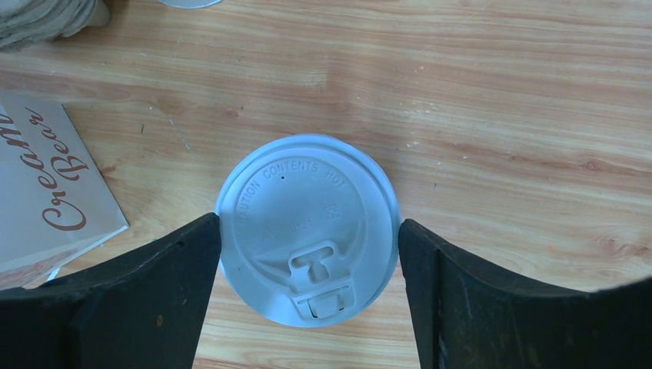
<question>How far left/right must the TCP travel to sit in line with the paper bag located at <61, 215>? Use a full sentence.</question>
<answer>The lateral shift required before the jaws line up with the paper bag located at <61, 215> is 15.4 centimeters to the left.</answer>
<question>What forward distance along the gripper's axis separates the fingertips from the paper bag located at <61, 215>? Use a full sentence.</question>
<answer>Measured along the approach axis, the fingertips are short of the paper bag located at <61, 215> by 3.0 centimeters.</answer>
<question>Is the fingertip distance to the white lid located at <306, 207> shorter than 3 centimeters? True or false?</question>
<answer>True</answer>
